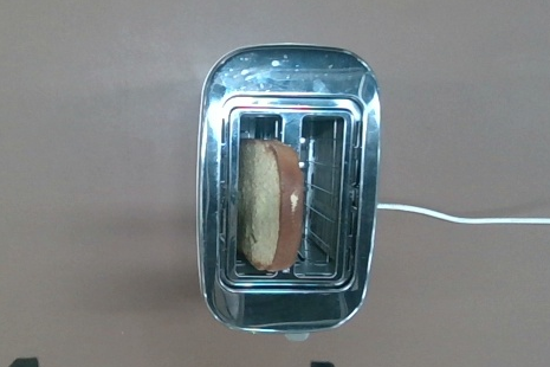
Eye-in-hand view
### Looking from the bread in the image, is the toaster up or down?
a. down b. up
b.

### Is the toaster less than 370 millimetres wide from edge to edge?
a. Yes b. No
a.

